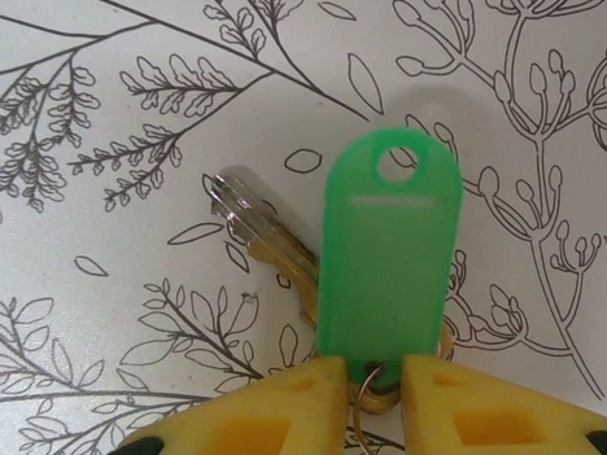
Operator: Left or right in the image: which way should the metal blade at column 257, row 223 be moved to line up with the gripper?
Robot: right
Operator: Moving the metal blade at column 257, row 223 toward the green-tagged key at column 387, row 245: is that a move to the left or to the right in this view?
Robot: right
Operator: In which vertical direction within the image would the gripper move away from the metal blade at column 257, row 223?
Robot: down
